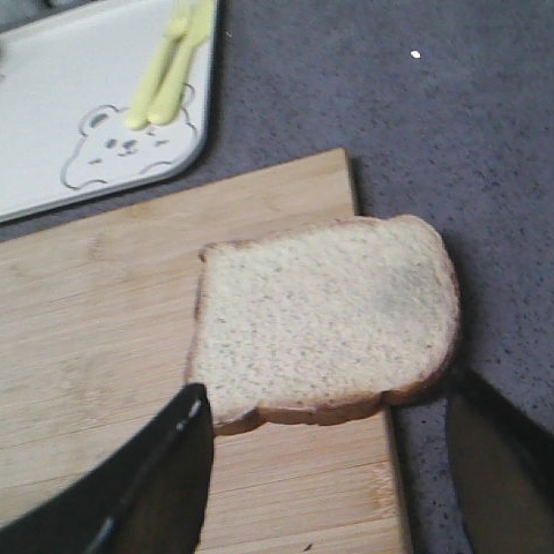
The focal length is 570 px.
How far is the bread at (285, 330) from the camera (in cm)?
28.8
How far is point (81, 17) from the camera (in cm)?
58.1
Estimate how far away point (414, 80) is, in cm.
40.3
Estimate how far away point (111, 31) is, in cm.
55.5
